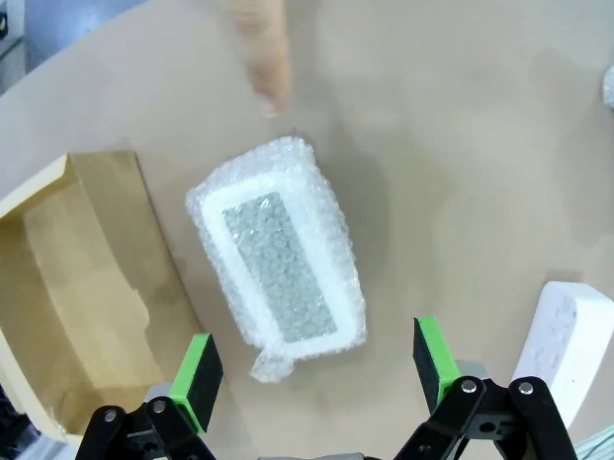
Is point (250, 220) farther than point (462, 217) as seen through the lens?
No

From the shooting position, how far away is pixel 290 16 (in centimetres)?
25.5

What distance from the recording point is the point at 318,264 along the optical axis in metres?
0.227

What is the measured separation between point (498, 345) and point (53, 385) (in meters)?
0.454

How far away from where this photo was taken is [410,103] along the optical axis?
0.853 ft

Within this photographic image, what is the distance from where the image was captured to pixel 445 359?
0.107m

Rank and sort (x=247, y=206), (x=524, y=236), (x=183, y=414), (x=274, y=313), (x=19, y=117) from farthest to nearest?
(x=19, y=117) → (x=524, y=236) → (x=274, y=313) → (x=247, y=206) → (x=183, y=414)

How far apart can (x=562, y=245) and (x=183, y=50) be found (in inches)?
14.73

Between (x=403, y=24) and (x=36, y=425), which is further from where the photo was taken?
(x=36, y=425)

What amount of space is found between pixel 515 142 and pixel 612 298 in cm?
20.2

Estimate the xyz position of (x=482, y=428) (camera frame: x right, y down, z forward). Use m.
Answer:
(0.051, 0.058, 0.085)

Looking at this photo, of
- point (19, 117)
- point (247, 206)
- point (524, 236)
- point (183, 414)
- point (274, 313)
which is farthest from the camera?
point (19, 117)

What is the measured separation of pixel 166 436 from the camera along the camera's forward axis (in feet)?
0.277

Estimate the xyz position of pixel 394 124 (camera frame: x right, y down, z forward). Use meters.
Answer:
(0.067, -0.082, 0.265)

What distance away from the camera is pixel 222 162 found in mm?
285

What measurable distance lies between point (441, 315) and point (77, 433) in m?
0.373

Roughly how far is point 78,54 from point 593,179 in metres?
0.507

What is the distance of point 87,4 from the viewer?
3.610ft

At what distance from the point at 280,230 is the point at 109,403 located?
0.309m

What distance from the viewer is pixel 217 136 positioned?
28.2 centimetres

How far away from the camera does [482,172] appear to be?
0.264 m

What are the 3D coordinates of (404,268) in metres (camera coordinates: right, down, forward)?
(0.080, 0.031, 0.286)
